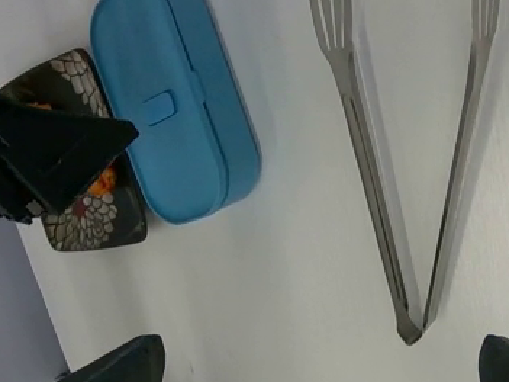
**is the gripper right of the blue lid located at 151,82**
yep

**How far is it, along the gripper's heading, from the fingertips to the blue lid located at 151,82?**
Looks like 12.7 inches.

